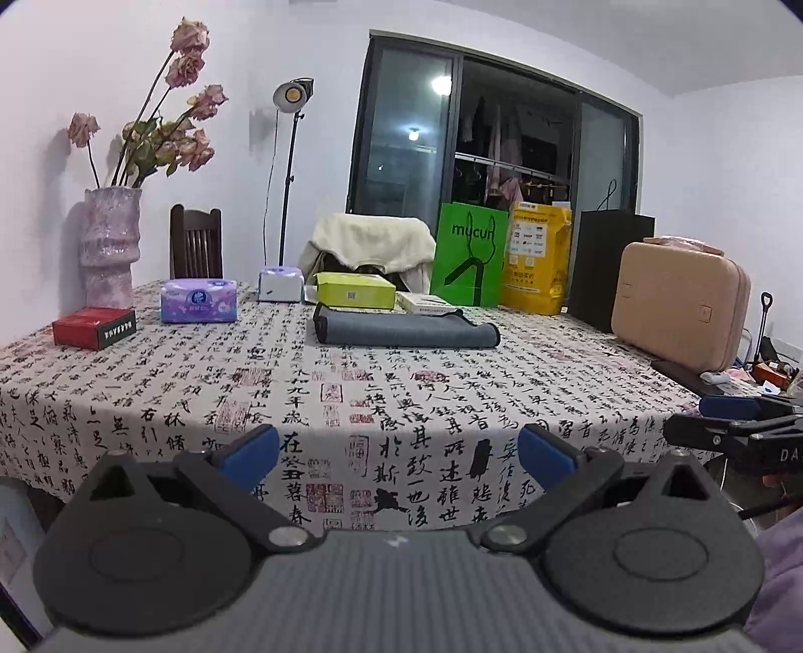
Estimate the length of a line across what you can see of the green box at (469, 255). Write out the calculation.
Real size ≈ 18.4 cm
Edge pixels: (435, 251), (503, 259)
Size in pixels = √((503 - 435)² + (259 - 251)²) = 68 px
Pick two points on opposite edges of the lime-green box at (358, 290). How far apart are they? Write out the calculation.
Real size ≈ 16.7 cm
Edge pixels: (317, 288), (395, 292)
Size in pixels = √((395 - 317)² + (292 - 288)²) = 78 px
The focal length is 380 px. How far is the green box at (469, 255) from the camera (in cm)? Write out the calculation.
Depth = focal length · real size / size in pixels = 380 · 18.4 / 68 = 102.8 cm
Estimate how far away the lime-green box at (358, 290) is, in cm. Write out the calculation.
Depth = focal length · real size / size in pixels = 380 · 16.7 / 78 = 81.4 cm
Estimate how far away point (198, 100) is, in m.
0.575
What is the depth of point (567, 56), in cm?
209.7
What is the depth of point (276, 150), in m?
1.839
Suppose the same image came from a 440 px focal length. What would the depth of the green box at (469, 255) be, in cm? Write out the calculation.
Depth = focal length · real size / size in pixels = 440 · 18.4 / 68 = 119.1 cm
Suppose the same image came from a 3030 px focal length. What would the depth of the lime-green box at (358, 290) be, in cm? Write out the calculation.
Depth = focal length · real size / size in pixels = 3030 · 16.7 / 78 = 648.7 cm
